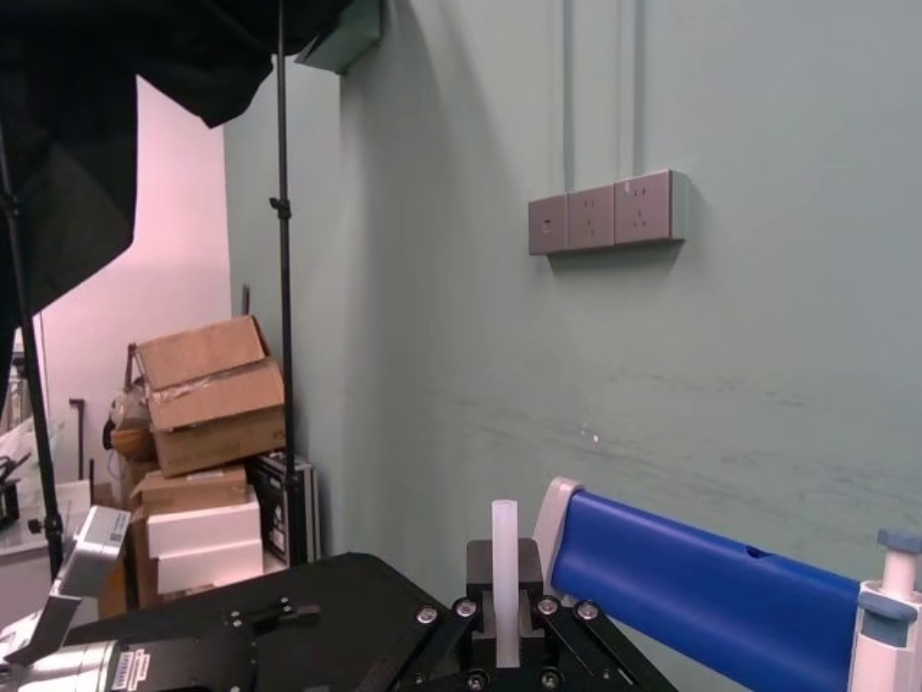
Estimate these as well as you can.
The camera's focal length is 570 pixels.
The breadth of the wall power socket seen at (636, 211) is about 0.085 metres.
